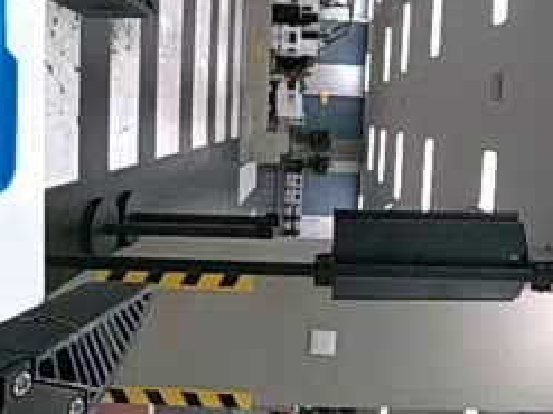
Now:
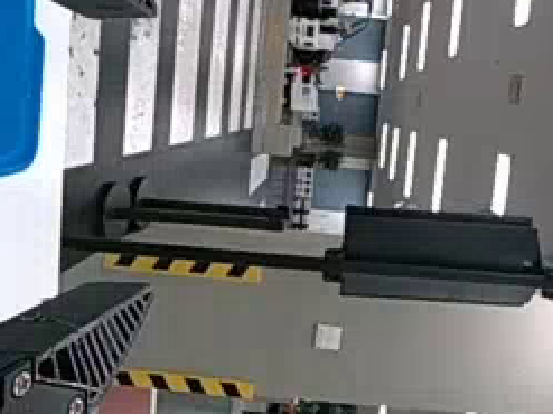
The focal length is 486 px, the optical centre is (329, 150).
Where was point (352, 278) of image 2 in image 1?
[343, 282]
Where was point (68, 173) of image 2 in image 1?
[50, 192]
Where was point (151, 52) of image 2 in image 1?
[132, 66]
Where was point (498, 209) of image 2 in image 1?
[486, 205]
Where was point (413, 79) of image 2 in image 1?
[397, 81]
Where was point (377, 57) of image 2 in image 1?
[360, 60]
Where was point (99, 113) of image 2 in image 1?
[82, 129]
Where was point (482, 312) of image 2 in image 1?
[473, 308]
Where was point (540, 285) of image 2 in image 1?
[529, 278]
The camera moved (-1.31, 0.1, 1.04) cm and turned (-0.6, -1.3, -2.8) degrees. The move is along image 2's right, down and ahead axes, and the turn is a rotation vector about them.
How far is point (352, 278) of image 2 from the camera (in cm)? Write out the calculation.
Same point in image 1: (343, 282)
Lens distortion: small
Corrected for the turn = (343, 282) rotated by (0.6, 1.3, 2.8) degrees = (348, 277)
Disparity in x = 348 − 352 = -4 px, too small to triangulate
Depth by eye ≈ 176.5 cm
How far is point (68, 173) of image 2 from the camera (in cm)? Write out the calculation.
Same point in image 1: (50, 192)
Lens distortion: small
Corrected for the turn = (50, 192) rotated by (0.6, 1.3, 2.8) degrees = (63, 173)
Disparity in x = 63 − 68 = -5 px, too small to triangulate
Depth by eye ≈ 204.4 cm
